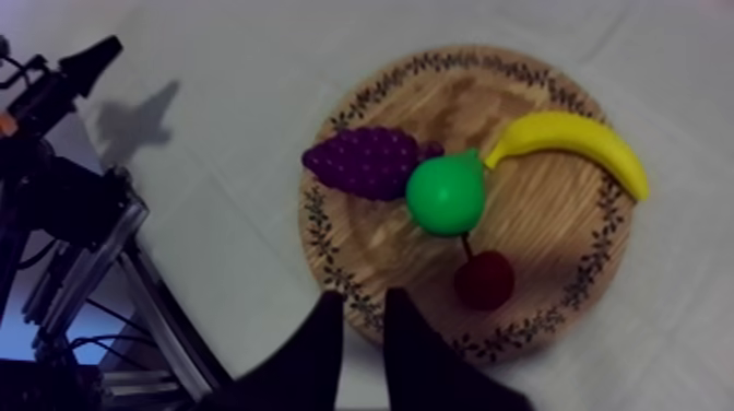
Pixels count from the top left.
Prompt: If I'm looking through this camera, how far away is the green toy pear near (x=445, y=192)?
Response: 317 mm

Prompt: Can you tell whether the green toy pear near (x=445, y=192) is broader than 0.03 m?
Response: yes

